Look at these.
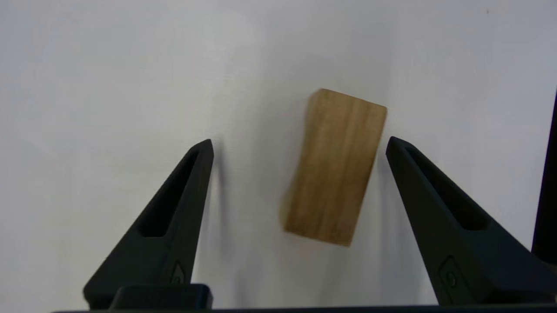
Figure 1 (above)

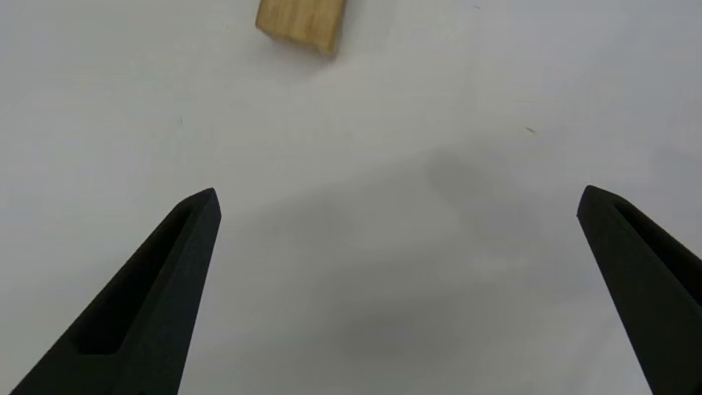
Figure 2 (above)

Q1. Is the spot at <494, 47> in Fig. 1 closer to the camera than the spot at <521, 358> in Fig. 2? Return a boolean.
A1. true

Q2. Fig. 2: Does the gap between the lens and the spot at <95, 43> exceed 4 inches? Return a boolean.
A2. true

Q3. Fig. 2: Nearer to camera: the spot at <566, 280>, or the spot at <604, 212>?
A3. spot at <604, 212>

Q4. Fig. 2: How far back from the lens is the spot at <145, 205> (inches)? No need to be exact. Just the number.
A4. 9

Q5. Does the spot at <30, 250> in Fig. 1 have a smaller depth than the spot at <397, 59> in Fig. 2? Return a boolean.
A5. true

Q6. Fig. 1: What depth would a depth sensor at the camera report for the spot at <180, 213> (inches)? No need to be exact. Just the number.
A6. 3

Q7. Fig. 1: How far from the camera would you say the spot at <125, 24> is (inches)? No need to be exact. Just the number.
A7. 5

